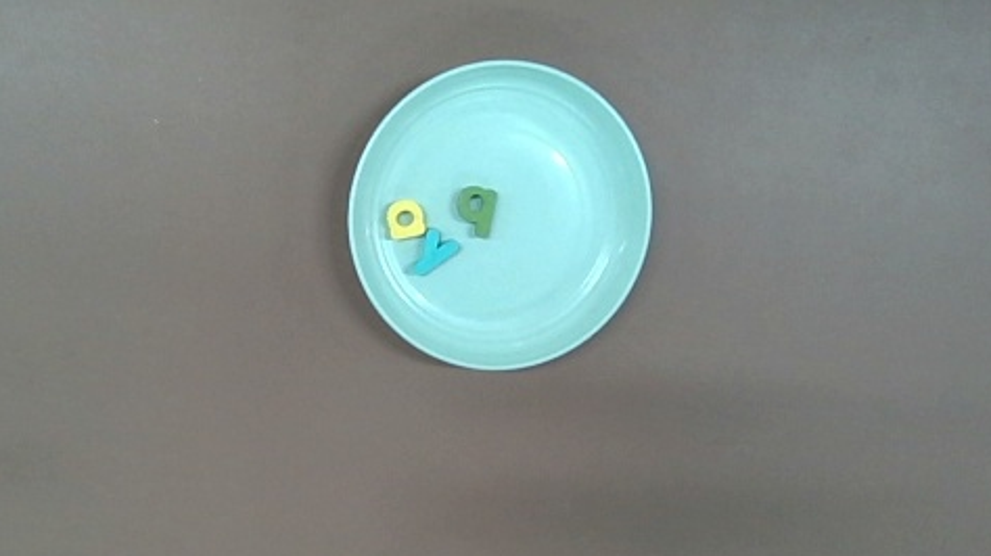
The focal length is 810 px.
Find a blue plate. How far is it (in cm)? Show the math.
Position in the image: (511, 126)
Edge pixels: (500, 61), (500, 368)
Span in the image = 368 - 61 = 307 px
Physical span ~ 19.8 cm
Depth = focal length * physical span / span in the image = 810 * 19.8 / 307 = 52.2 cm
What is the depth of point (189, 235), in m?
0.543
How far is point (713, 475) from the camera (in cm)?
59.9
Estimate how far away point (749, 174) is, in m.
0.550
